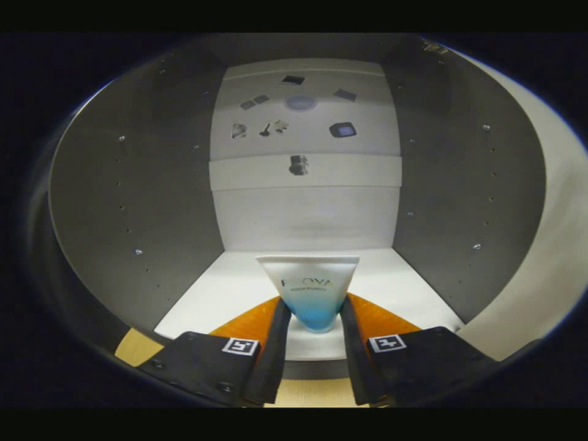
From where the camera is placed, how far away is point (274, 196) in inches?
16.37

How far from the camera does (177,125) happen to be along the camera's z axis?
0.272 metres

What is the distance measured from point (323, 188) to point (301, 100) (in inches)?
9.27

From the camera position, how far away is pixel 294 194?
0.412 m

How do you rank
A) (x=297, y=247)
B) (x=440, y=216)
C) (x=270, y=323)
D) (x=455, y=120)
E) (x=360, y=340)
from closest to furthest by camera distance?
(x=360, y=340) → (x=270, y=323) → (x=455, y=120) → (x=440, y=216) → (x=297, y=247)

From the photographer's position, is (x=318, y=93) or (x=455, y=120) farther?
(x=318, y=93)

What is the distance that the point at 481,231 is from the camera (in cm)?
13.8

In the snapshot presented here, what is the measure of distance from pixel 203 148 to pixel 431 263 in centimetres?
49.0

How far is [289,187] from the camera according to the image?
40.9 centimetres

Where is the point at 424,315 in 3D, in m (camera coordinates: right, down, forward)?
(0.157, 0.134, 0.180)

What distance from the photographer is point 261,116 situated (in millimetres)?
380

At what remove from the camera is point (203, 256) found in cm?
36.8

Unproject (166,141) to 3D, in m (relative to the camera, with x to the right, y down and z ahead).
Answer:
(-0.212, -0.150, 0.256)

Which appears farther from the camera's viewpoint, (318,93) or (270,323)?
(318,93)

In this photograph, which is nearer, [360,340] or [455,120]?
[360,340]

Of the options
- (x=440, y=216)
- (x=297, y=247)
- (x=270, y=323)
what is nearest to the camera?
(x=270, y=323)

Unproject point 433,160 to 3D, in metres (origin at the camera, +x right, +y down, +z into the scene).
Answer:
(0.204, -0.107, 0.232)

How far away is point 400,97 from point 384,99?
0.041m

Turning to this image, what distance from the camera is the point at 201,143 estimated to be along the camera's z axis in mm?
365

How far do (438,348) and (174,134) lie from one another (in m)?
0.419

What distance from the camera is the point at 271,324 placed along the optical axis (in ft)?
0.332

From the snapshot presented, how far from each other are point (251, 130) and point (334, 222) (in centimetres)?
29.2

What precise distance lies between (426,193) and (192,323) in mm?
404
